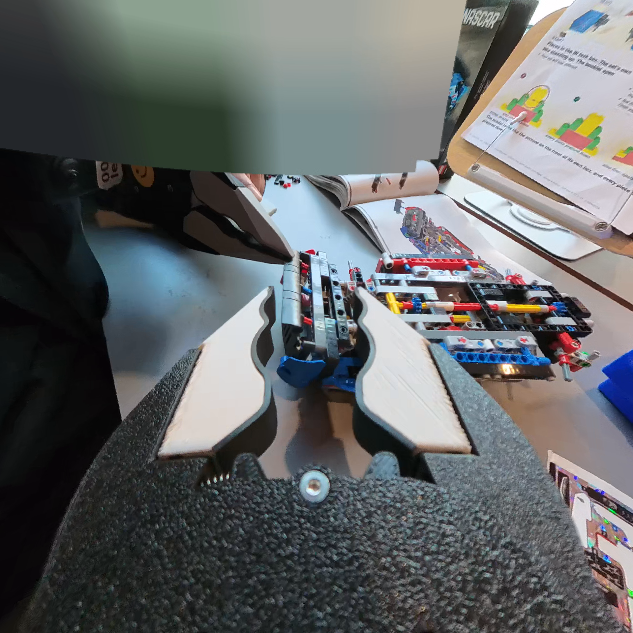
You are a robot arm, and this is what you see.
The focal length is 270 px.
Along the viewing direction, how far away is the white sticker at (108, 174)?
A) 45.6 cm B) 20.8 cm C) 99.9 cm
B)
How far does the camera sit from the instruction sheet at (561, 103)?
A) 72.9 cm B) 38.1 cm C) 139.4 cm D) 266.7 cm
B)
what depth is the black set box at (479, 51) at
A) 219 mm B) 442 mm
B)
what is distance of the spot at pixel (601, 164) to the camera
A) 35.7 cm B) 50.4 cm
A)
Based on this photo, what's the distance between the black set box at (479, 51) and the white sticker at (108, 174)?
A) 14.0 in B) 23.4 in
B)
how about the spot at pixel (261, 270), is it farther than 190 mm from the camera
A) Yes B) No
A)
